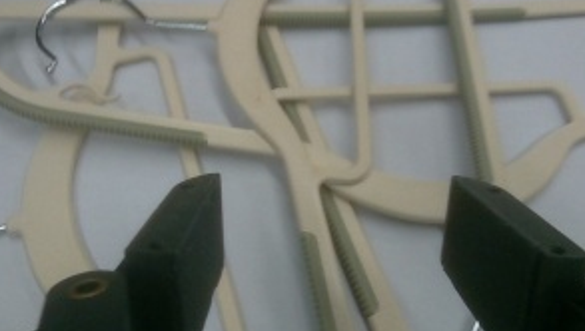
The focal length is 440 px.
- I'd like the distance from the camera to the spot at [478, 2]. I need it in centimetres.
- 24.8 cm.
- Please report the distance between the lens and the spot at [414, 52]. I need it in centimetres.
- 22.6 cm.
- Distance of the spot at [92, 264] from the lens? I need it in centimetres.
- 16.4 cm.
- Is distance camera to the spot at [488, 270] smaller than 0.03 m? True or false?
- False.
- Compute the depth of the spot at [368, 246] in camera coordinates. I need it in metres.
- 0.173 m.
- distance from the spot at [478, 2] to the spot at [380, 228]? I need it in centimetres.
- 15.4 cm.
